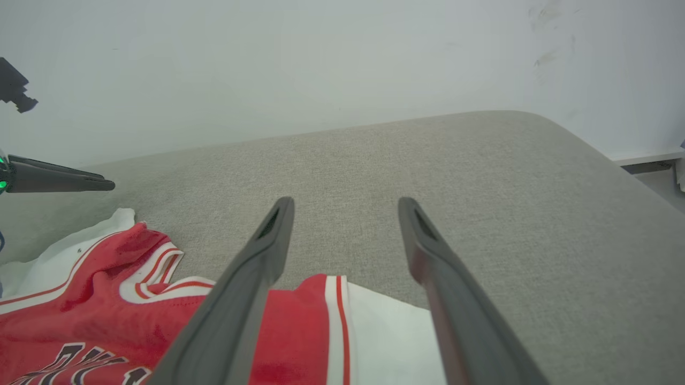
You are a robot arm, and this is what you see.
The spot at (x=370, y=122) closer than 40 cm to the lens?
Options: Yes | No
No

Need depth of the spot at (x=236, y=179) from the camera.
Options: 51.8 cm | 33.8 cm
33.8 cm

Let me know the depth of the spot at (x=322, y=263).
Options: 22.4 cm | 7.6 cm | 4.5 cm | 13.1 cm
22.4 cm

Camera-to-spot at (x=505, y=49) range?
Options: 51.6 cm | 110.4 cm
51.6 cm

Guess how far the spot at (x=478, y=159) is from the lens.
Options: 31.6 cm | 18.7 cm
31.6 cm

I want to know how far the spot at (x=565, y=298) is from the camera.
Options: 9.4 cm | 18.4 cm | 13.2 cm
18.4 cm

